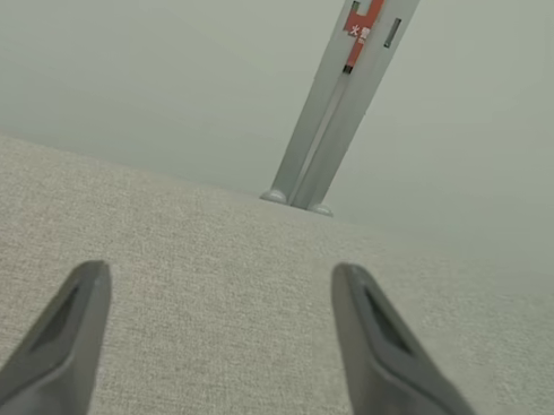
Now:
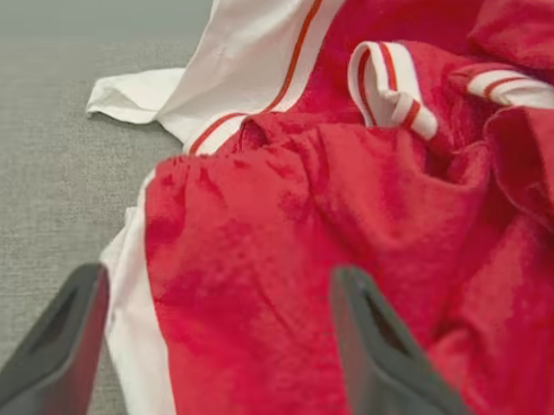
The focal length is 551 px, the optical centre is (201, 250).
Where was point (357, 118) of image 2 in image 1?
hidden
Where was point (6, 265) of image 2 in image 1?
hidden
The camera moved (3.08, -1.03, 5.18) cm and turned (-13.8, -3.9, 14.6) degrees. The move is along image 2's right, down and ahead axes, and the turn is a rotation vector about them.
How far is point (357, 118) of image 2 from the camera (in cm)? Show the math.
Match in image 1: hidden, so can't triangulate
Depth by eye ≈ 24.4 cm
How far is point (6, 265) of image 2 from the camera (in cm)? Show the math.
Match in image 1: hidden, so can't triangulate
Depth by eye ≈ 21.1 cm
